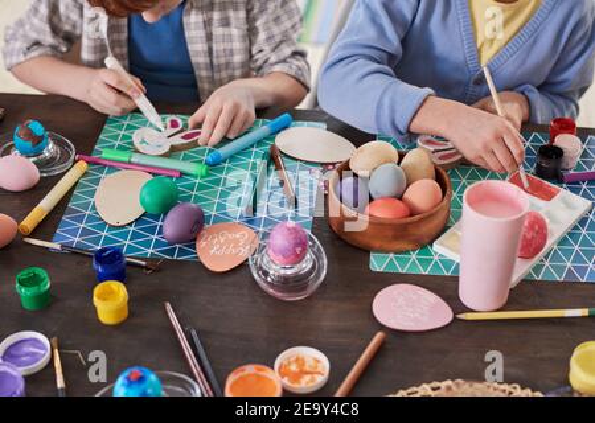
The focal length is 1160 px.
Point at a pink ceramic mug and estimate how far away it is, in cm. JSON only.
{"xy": [489, 242], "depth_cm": 129.0}
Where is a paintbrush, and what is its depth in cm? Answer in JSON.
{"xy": [86, 253], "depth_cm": 141.9}
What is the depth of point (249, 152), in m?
1.600
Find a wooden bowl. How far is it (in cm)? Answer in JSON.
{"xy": [388, 228], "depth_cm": 140.2}
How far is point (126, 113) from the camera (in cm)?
166.8
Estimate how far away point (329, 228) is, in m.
1.466
